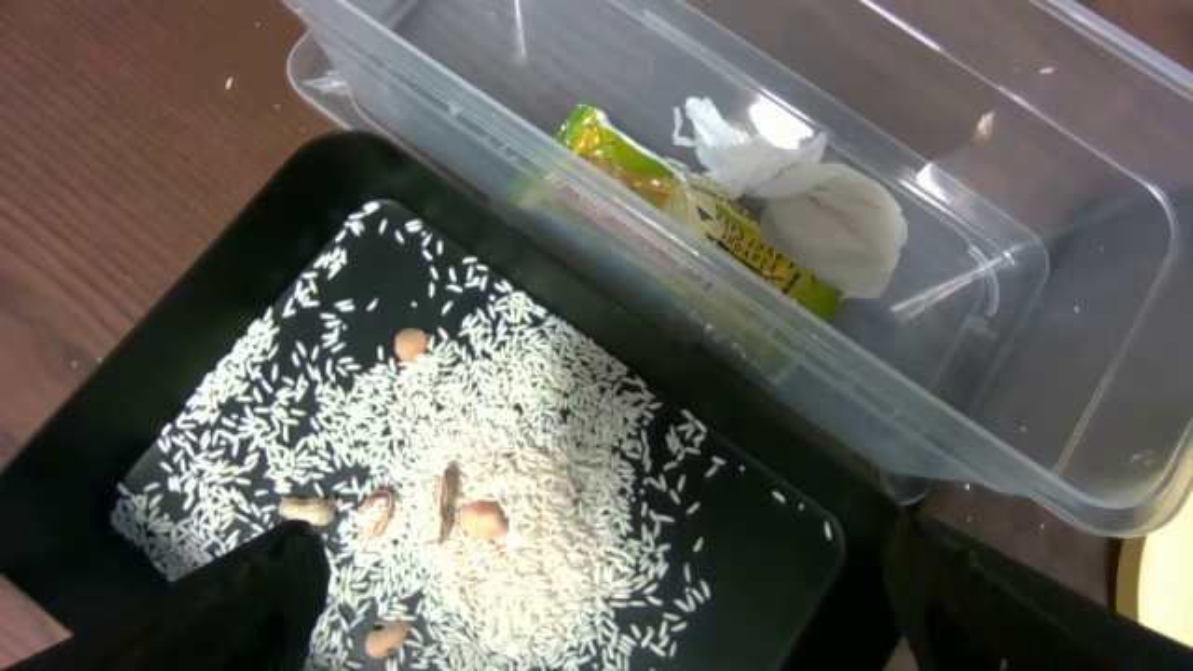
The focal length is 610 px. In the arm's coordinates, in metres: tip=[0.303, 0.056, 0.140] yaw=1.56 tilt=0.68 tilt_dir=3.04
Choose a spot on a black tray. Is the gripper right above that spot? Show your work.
Black tray: pixel (68, 560)
Where the gripper would land: (568, 504)
Error right in the image ≈ -0.175 m
Error up in the image ≈ -0.020 m
Image right, in the arm's axes = (cos(yaw), sin(yaw)) = (cos(1.56), sin(1.56)) = (0.011, 1.000)
Image up, in the arm's axes = (-sin(yaw), cos(yaw)) = (-1.000, 0.011)
Move = error right × image right + error up × image up = -0.175 × (0.011, 1.000) + (-0.020) × (-1.000, 0.011) = (0.018, -0.175) m
Target = tip + move = (0.303, 0.056) + (0.018, -0.175) = (0.321, -0.119) m
Length of the move = √(0.018² + (-0.175)²) = 0.176 m
Lined up (within 0.02 m)? 0.176 ≥ 0.02, so no
